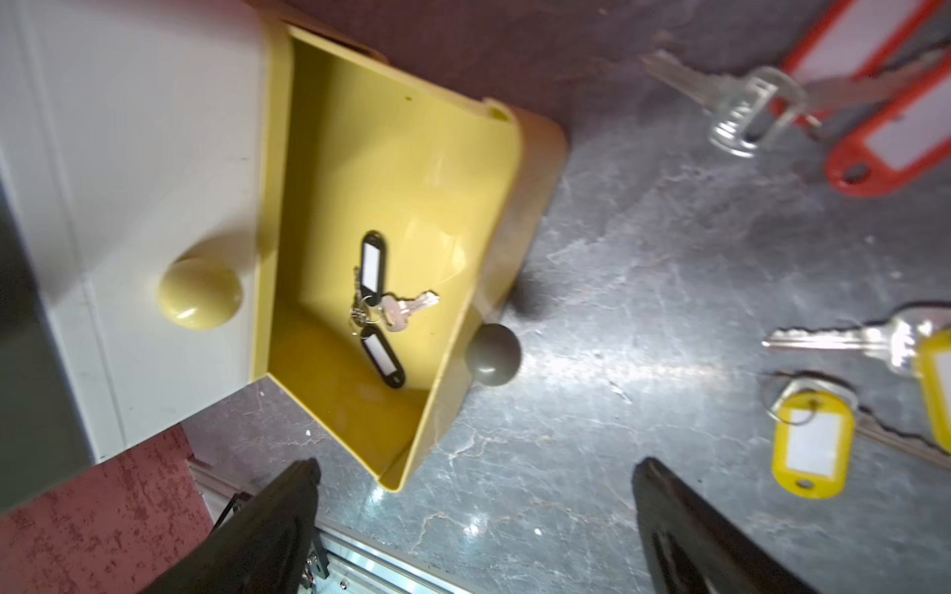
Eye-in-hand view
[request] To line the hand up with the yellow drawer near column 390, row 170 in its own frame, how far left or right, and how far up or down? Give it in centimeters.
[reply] 4.9 cm to the left, 5.8 cm up.
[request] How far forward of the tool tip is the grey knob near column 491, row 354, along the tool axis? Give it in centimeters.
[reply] 6.3 cm.
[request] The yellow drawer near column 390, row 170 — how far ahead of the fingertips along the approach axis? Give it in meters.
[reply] 0.146 m.
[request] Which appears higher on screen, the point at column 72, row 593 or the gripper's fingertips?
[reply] The gripper's fingertips.
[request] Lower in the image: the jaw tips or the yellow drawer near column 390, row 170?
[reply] The jaw tips.
